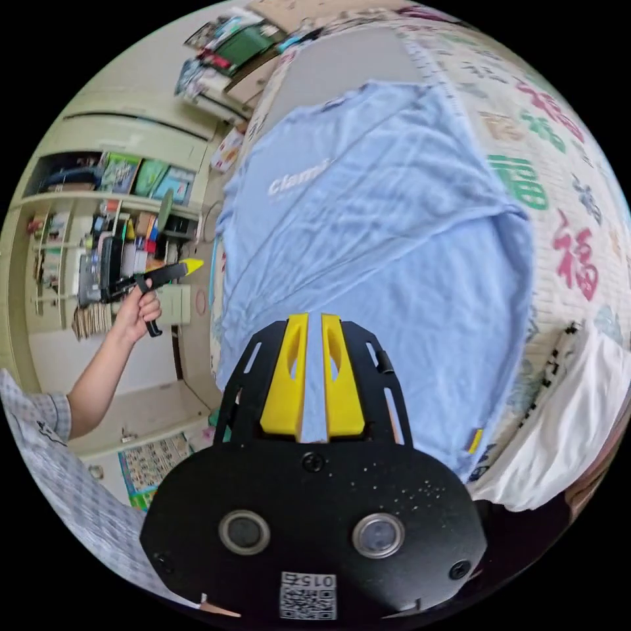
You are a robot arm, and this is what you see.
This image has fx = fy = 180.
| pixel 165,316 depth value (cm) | 189.8 |
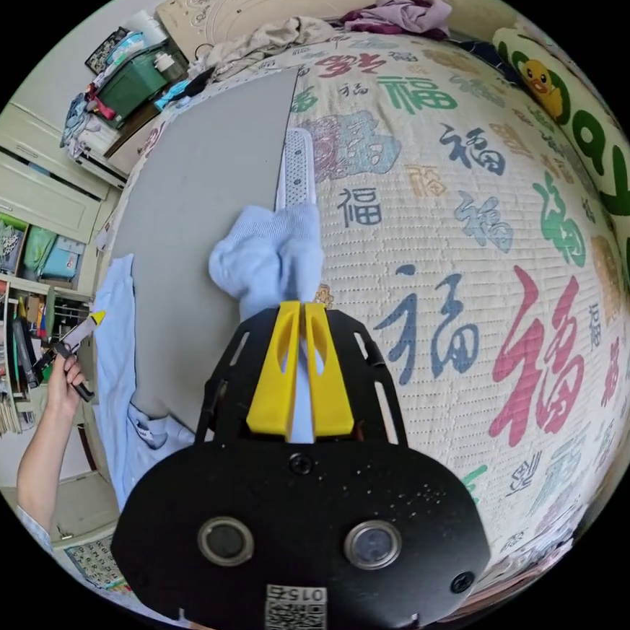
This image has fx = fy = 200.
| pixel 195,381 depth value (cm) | 29.8 |
